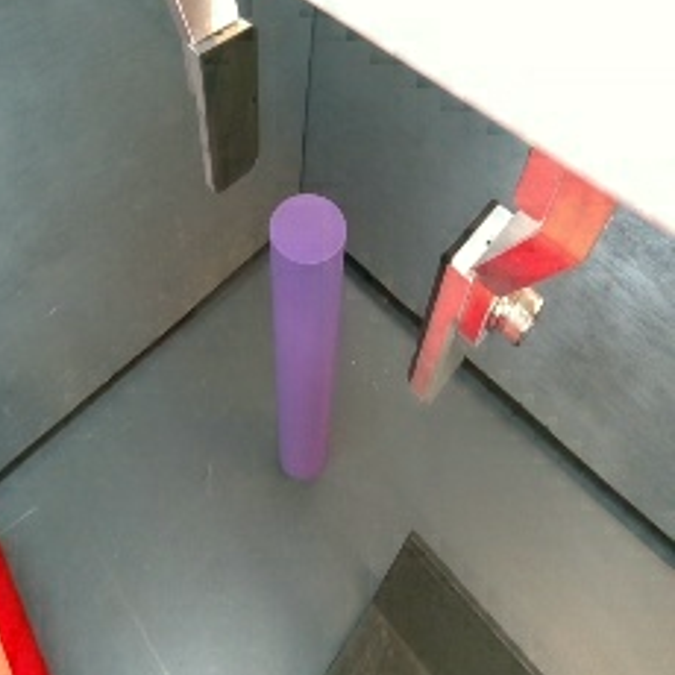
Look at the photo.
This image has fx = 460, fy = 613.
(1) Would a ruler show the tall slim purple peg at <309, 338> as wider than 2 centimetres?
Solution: Yes
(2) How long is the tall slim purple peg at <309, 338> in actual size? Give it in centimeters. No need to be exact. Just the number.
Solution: 15
